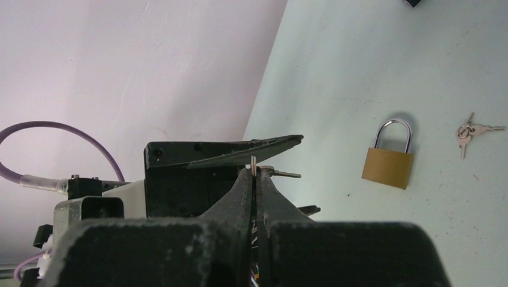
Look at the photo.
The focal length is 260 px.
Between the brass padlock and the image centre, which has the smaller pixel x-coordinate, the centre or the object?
The centre.

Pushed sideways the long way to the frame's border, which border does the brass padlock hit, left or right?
Left.

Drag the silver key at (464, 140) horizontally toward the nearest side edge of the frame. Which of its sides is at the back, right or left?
Left.

